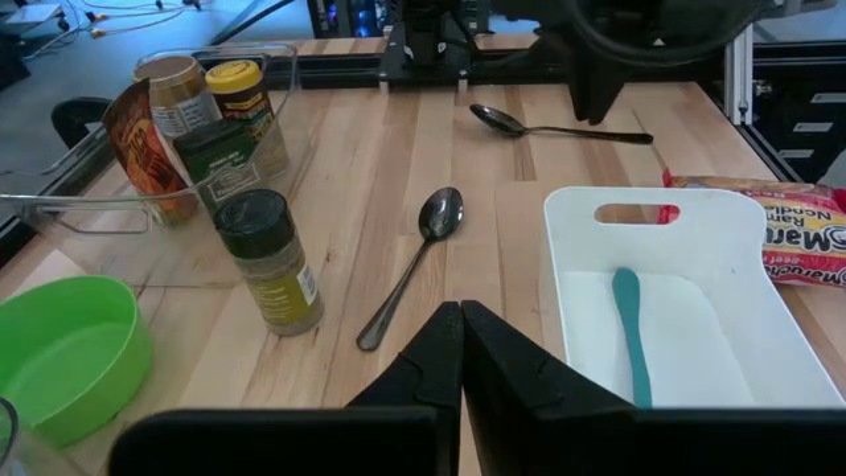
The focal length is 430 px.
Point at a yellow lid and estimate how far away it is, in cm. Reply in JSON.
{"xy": [233, 77], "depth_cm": 38.4}
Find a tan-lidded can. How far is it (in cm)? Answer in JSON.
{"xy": [183, 106], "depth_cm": 39.8}
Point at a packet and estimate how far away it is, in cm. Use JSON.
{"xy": [803, 205], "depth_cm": 31.8}
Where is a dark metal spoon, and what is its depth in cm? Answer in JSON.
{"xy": [442, 212], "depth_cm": 38.1}
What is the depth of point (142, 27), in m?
3.594
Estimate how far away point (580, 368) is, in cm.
28.5
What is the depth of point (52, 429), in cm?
24.3
